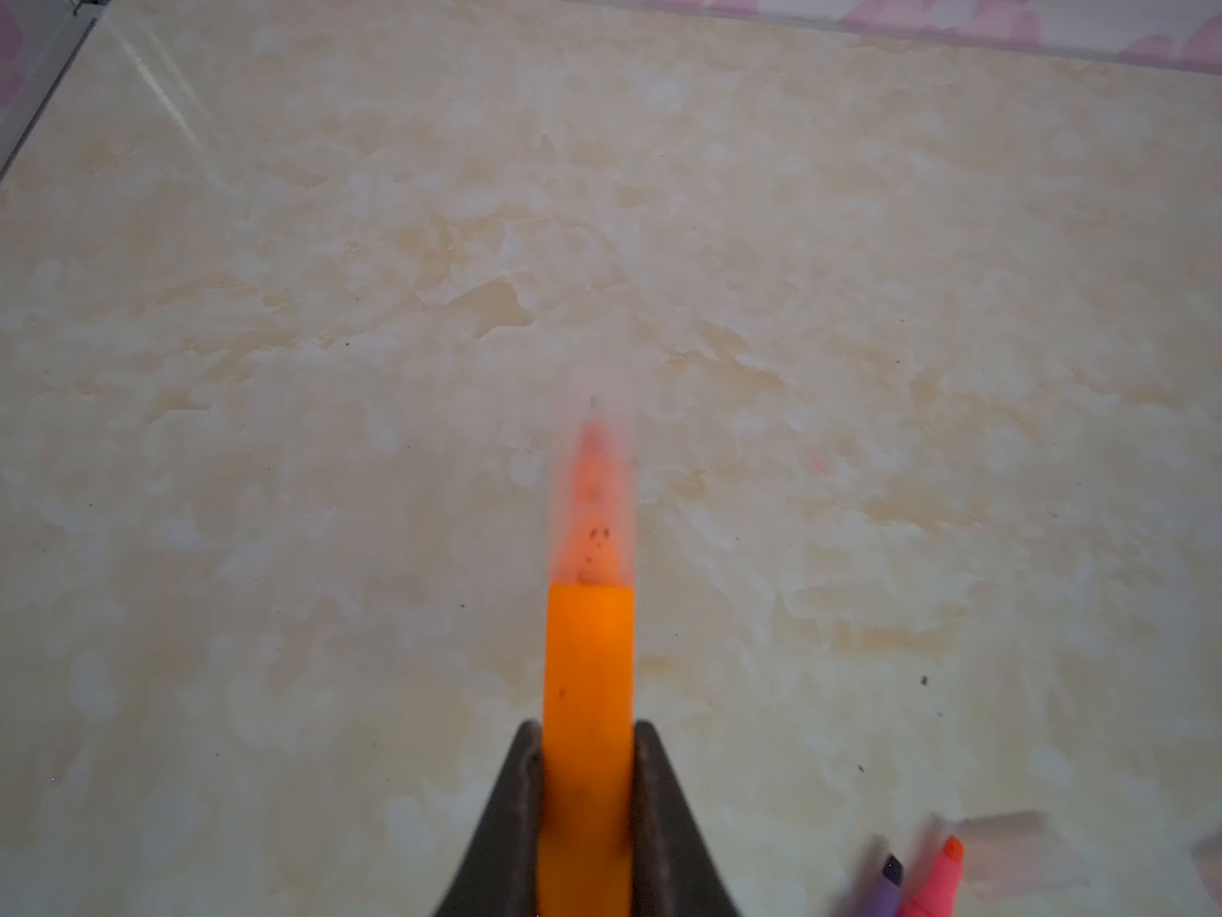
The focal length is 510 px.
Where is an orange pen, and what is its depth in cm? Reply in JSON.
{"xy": [583, 848], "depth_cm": 6.9}
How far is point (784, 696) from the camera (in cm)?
20.0
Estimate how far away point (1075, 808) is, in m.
0.19
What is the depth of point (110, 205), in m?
0.27
